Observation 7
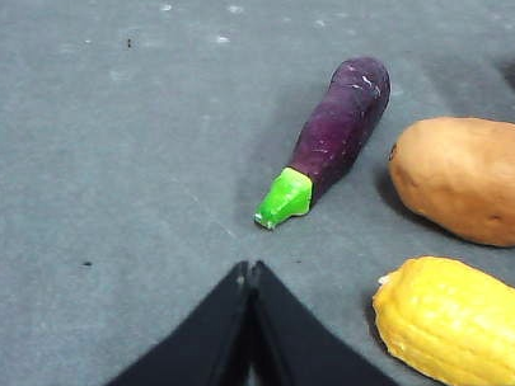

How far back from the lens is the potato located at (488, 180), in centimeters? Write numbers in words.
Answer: Twenty-seven centimetres
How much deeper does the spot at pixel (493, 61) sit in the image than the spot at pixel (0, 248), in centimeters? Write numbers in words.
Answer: Twenty-one centimetres
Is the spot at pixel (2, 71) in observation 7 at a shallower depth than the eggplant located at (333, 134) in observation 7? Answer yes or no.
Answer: No
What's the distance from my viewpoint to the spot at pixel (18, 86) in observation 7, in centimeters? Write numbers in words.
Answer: Forty centimetres
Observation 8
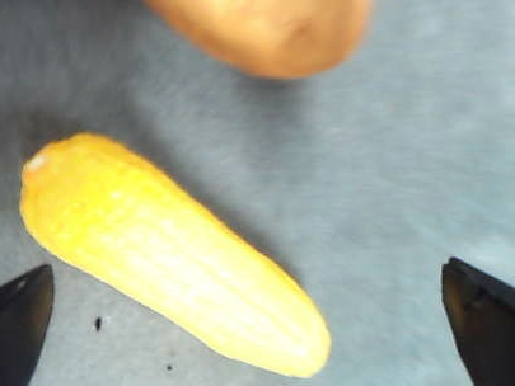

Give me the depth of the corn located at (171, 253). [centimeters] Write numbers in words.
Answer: Nineteen centimetres
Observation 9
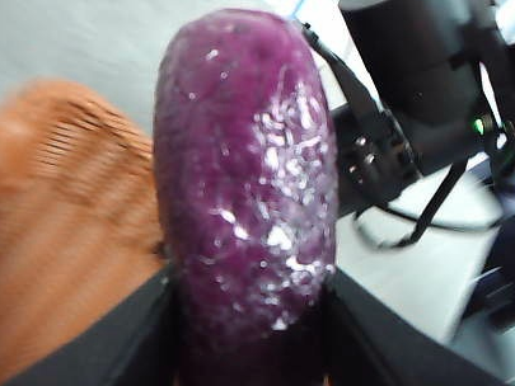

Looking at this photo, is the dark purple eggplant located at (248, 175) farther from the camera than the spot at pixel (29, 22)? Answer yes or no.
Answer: No
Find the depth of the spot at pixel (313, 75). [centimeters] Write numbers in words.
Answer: Eleven centimetres
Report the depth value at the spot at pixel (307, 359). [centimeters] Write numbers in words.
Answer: Twelve centimetres
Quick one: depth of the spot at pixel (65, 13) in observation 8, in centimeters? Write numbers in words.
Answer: Twenty-one centimetres
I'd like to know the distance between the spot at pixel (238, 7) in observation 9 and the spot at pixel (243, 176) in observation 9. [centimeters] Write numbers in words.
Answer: Eighty-seven centimetres
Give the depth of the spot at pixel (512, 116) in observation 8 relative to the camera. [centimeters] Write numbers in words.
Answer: Thirty-one centimetres
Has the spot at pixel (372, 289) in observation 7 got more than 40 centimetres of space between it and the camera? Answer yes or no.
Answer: No
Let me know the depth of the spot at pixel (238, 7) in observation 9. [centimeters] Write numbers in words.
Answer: Ninety-one centimetres
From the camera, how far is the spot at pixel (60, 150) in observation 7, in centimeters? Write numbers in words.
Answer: Thirty-four centimetres
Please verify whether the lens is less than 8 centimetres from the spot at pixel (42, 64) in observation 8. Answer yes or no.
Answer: No
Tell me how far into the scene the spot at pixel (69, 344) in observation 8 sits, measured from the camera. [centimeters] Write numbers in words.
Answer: Twenty-one centimetres
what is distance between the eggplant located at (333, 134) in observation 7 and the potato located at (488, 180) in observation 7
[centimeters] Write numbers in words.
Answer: Nine centimetres
